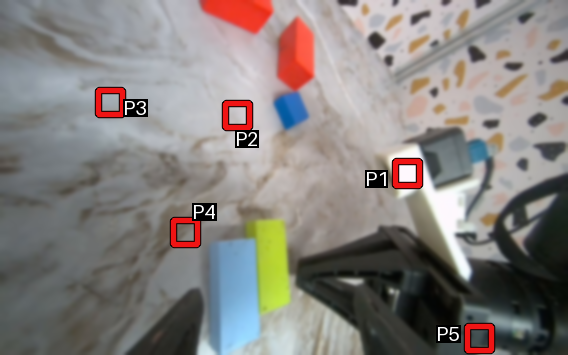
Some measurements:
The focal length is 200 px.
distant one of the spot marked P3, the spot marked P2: The spot marked P2.
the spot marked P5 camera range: 4.2 inches.
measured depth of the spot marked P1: 5.1 inches.
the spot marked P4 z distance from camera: 5.1 inches.
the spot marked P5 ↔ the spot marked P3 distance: 9.3 inches.
